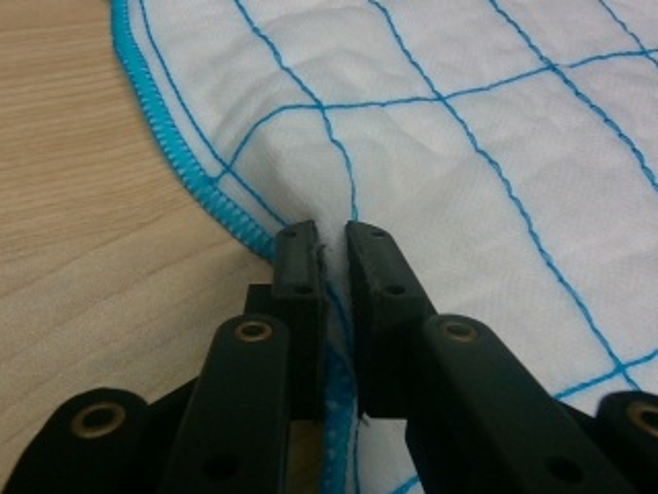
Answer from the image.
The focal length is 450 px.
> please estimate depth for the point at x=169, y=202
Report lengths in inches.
4.6
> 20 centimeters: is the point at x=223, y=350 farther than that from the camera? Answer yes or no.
no
